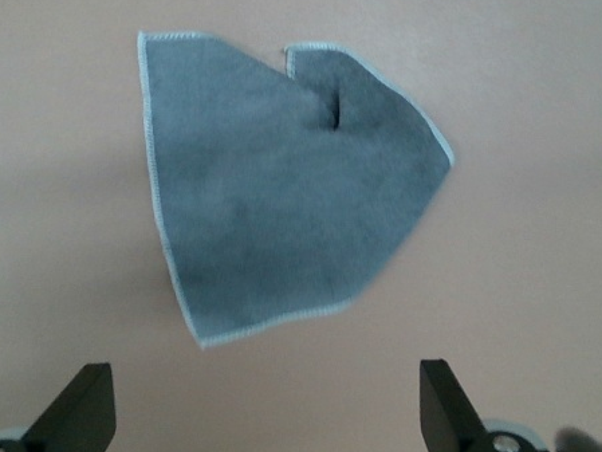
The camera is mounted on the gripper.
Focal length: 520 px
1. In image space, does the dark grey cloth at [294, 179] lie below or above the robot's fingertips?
above
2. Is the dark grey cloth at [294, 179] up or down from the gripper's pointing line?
up
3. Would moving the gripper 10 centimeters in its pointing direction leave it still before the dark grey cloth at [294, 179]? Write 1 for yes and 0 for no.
1
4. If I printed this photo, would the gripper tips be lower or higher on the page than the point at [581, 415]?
higher
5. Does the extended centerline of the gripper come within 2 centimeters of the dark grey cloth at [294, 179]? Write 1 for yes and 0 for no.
0
